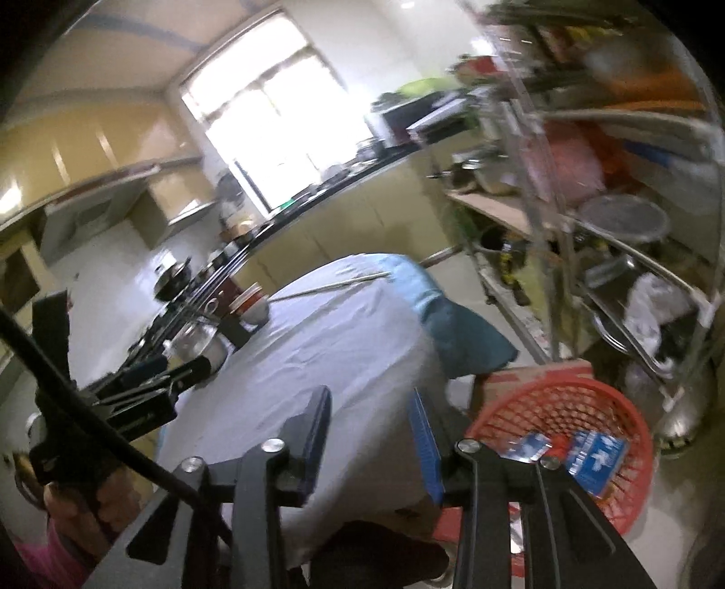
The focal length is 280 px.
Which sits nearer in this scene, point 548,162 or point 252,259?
point 548,162

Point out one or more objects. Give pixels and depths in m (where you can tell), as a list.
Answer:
- red basket (562, 435): 0.274 m
- metal shelf (635, 253)
- blue packets (594, 458)

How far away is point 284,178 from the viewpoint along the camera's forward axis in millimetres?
2072

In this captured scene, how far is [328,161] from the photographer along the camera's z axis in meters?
1.648

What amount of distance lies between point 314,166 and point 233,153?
0.756 meters

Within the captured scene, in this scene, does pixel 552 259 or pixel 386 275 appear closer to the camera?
pixel 552 259

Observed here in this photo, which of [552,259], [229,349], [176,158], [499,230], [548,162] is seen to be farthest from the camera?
[176,158]

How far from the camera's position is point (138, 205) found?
1.311 metres

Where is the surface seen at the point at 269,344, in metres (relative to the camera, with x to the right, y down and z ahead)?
(-0.246, 0.064, 0.686)

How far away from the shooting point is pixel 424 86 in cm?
129.5

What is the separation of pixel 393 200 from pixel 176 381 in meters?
1.641

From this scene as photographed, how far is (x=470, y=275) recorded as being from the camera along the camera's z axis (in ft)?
5.045

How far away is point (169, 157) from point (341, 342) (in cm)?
207.4

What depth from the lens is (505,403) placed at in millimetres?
306

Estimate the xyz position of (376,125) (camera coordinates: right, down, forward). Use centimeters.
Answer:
(8.8, -152.6, 180.2)

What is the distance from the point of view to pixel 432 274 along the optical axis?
1.762 metres

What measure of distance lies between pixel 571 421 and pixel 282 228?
1.786 meters

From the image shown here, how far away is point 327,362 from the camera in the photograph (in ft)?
1.605
